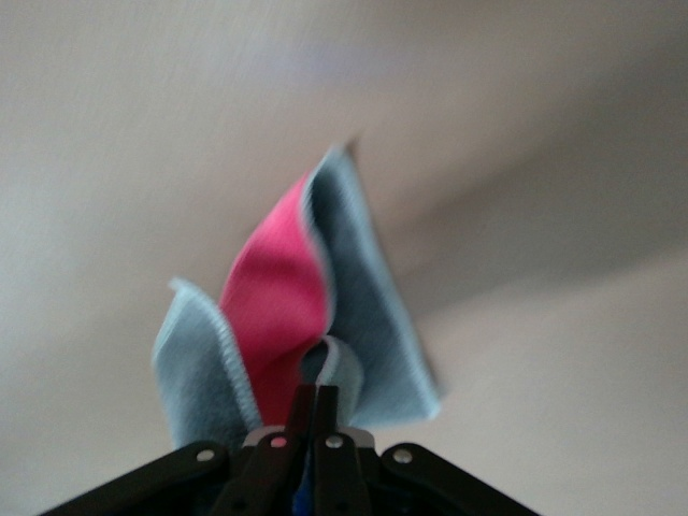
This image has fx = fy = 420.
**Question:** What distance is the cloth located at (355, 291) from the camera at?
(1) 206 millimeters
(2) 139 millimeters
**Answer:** (1) 206 millimeters

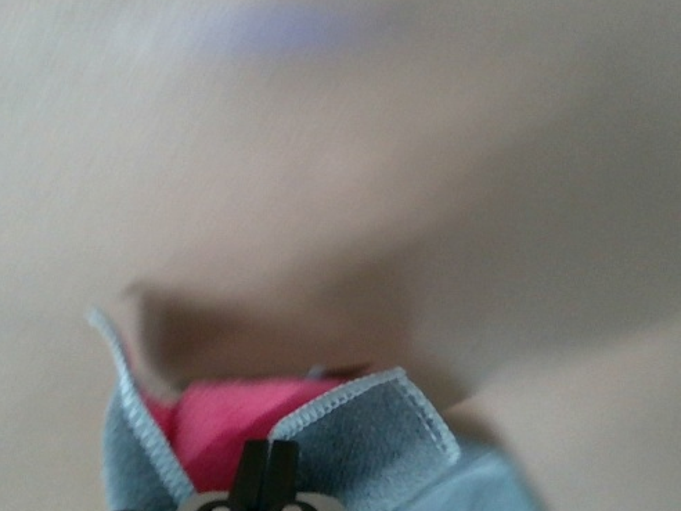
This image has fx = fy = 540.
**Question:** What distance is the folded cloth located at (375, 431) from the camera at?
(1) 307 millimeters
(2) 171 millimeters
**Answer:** (2) 171 millimeters

